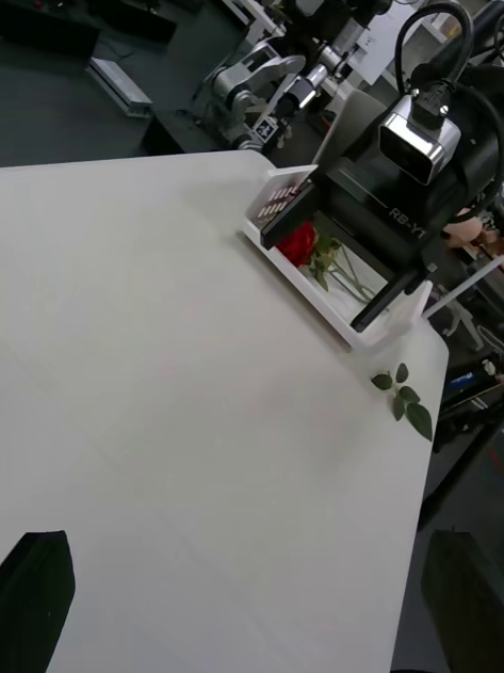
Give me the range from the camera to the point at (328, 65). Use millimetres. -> 1971
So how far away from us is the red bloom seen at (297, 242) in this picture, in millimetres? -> 777
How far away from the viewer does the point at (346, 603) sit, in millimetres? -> 444
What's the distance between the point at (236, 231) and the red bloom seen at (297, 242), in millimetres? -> 117
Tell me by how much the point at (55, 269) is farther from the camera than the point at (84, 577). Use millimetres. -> 162
